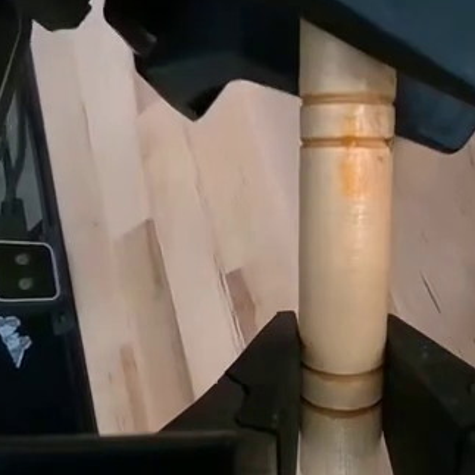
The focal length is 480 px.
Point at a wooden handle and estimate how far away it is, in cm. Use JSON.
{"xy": [349, 81], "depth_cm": 8.3}
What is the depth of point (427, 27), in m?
0.07
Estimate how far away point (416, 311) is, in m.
0.21
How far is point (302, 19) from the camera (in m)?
0.08
